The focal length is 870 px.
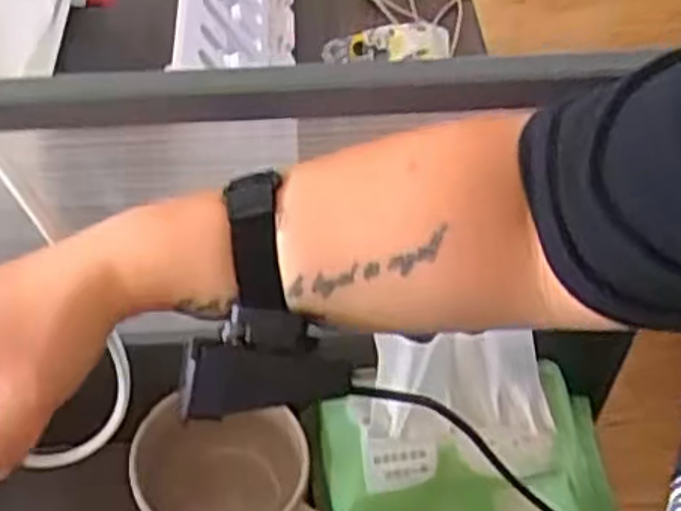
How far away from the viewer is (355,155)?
0.396 metres

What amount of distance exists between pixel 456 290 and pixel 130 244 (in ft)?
0.476

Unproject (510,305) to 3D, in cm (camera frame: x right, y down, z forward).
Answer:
(7.4, 2.2, 39.0)

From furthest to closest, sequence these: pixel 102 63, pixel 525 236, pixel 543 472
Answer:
pixel 102 63 → pixel 543 472 → pixel 525 236

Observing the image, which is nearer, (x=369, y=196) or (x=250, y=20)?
(x=369, y=196)

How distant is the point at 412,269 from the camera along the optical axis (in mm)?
374

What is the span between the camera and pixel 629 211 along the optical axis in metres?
0.339

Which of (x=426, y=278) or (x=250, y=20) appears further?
(x=250, y=20)

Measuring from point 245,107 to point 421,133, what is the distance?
0.086 metres

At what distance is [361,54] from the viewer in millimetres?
925

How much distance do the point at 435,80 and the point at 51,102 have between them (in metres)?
0.181

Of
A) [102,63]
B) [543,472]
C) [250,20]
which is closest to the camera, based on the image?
[543,472]

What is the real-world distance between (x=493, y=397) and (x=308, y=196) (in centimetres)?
25.6

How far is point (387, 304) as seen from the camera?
1.268 ft

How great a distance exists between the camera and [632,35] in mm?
2606

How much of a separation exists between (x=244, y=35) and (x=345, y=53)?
127 mm

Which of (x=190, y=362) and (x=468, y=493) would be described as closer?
(x=190, y=362)

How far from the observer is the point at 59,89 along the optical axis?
0.401m

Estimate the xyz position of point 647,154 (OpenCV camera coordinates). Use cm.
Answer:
(11.5, -3.9, 33.3)

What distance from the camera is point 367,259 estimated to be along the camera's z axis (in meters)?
0.374

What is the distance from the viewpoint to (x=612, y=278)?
13.75 inches

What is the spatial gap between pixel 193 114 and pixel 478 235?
0.147 metres

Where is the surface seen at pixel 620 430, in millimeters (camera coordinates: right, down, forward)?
(264, 164, 860)
